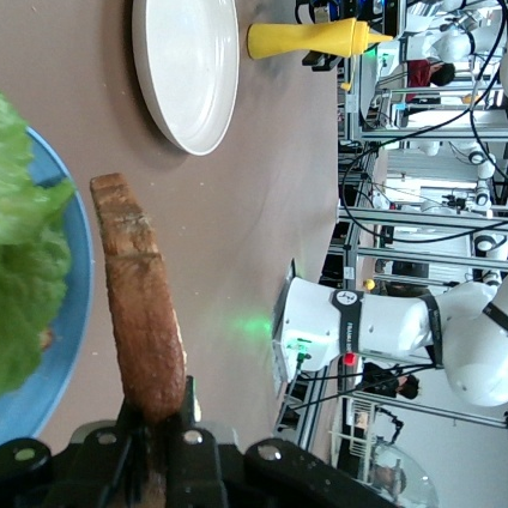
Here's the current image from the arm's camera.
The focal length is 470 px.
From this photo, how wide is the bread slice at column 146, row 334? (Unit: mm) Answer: 17 millimetres
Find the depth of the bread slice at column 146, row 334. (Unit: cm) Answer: 12.5 centimetres
